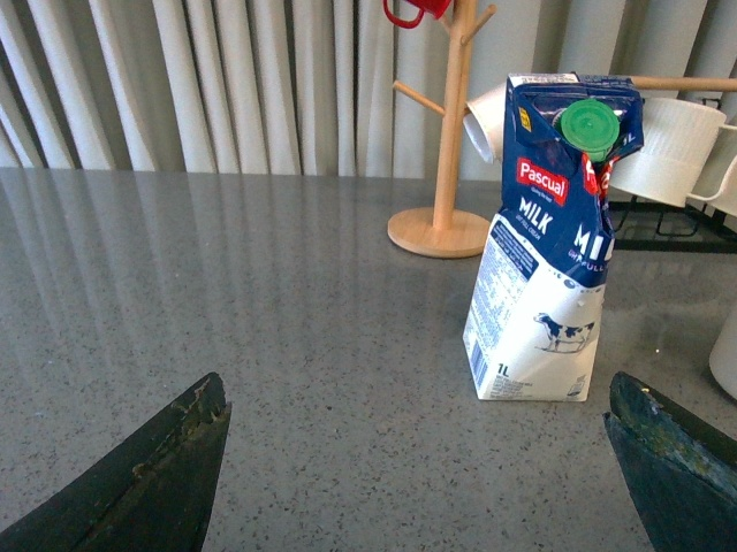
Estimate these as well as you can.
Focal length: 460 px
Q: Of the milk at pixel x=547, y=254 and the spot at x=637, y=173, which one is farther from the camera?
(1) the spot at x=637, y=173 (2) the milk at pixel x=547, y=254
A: 1
